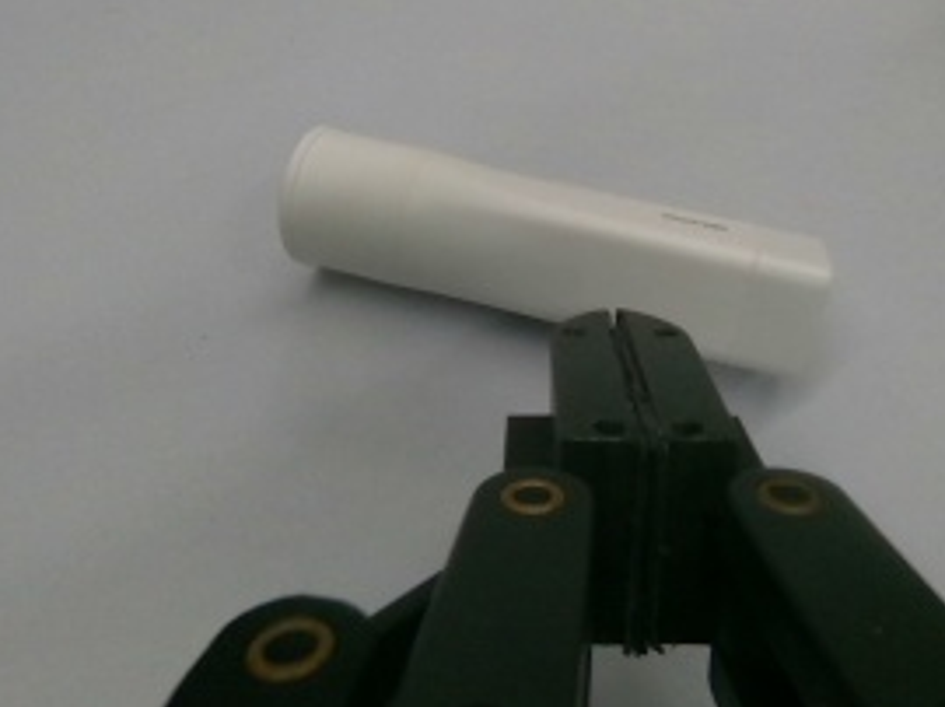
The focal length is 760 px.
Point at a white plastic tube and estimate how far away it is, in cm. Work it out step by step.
Location: (404, 218)
Edge pixels: (285, 190), (821, 312)
Apparent size = sqrt((821 - 285)^2 + (312 - 190)^2) = 550 px
Physical size ≈ 9.1 cm
Distance from the camera = focal length * physical size / apparent size = 760 * 9.1 / 550 = 12.6 cm
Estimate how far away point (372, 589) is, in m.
0.115
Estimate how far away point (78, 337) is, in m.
0.138
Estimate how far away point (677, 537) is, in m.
0.076
